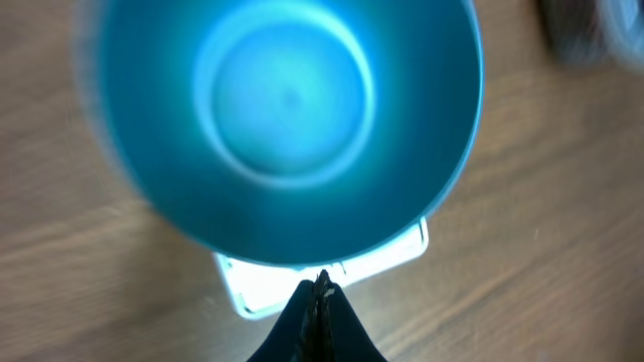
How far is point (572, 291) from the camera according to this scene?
1.030 ft

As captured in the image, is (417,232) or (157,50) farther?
(417,232)

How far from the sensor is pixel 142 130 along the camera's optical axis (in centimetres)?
14.0

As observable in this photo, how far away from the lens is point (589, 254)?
315 millimetres

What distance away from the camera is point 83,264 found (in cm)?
21.1

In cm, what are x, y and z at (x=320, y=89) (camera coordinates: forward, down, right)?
(20.0, -5.6, -0.1)

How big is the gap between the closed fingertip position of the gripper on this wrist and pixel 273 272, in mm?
137

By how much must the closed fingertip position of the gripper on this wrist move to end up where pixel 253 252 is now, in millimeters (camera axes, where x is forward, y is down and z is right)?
(46, -3, -29)

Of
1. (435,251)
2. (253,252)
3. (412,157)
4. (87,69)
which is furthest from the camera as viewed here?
(435,251)

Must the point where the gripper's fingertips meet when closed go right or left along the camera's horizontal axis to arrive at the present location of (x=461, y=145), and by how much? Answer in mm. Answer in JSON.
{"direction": "right", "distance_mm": 67}

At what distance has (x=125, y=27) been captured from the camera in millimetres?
130

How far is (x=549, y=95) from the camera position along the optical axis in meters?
0.291

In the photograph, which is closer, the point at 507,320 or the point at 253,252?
the point at 253,252

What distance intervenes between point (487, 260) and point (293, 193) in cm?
19.8

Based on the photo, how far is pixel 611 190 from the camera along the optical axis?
31.6cm

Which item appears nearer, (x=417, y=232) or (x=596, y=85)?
(x=417, y=232)

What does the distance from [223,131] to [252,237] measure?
70mm

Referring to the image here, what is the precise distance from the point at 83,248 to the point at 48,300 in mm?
38

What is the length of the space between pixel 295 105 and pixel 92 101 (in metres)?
0.131

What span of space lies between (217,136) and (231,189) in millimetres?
33

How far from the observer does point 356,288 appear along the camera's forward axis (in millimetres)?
259

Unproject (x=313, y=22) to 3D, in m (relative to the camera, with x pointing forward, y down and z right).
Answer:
(0.193, -0.095, -0.006)

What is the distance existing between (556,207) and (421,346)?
0.179 m

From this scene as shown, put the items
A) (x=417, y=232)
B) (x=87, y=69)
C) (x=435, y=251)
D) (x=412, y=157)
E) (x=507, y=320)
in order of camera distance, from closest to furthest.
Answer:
1. (x=412, y=157)
2. (x=87, y=69)
3. (x=417, y=232)
4. (x=435, y=251)
5. (x=507, y=320)

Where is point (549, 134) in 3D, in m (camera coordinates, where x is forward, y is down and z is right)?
(0.294, -0.043, 0.206)

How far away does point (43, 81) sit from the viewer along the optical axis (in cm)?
20.0

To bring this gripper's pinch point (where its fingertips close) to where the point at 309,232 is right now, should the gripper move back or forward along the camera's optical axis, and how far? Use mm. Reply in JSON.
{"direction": "forward", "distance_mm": 72}
